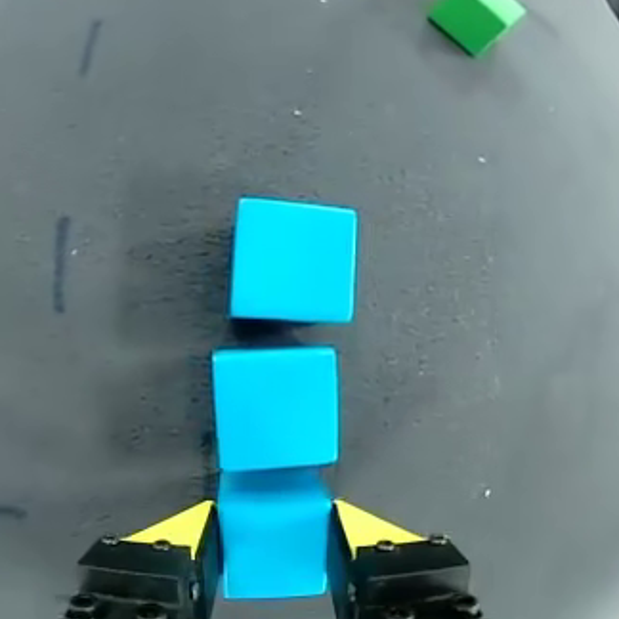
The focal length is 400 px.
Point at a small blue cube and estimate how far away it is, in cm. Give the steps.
Location: (295, 249)
Opposite edges: (233, 257), (353, 265)
Size in the image = sqrt((353 - 233)**2 + (265 - 257)**2) = 120 px
True size ~ 3.0 cm
Distance from the camera = focal length * true size / size in the image = 400 * 3.0 / 120 = 10.0 cm
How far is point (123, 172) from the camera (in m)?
0.117
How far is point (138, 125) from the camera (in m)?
0.116
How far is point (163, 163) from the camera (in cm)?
11.8
